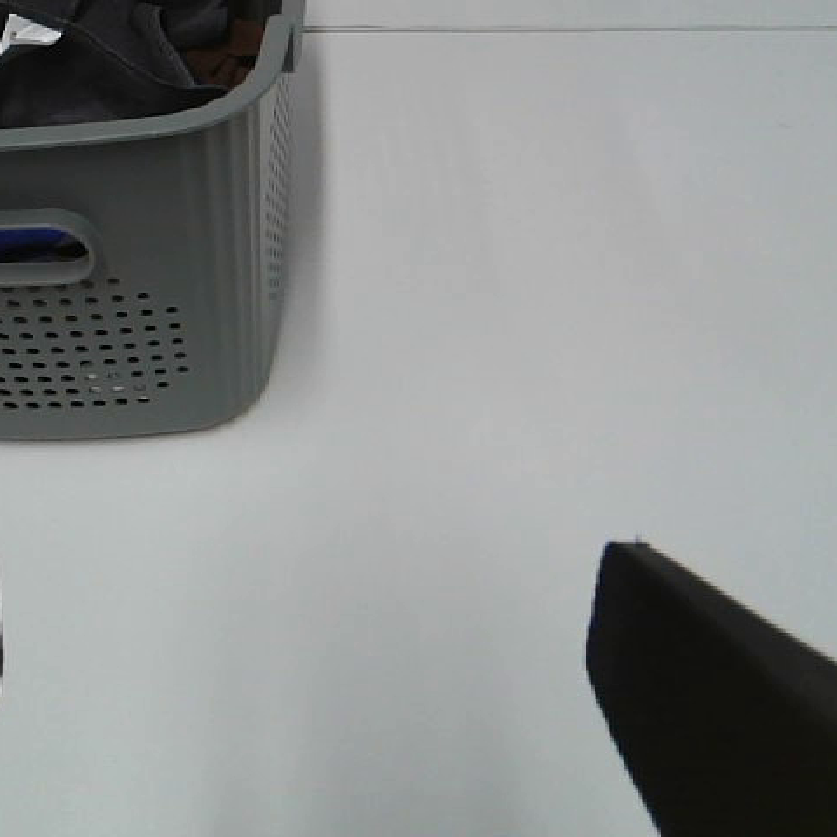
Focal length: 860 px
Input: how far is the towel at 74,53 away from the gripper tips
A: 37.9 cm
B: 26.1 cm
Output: A
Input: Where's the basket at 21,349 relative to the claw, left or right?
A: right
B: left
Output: B
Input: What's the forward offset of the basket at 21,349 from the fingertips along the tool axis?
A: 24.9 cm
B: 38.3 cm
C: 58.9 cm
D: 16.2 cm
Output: A
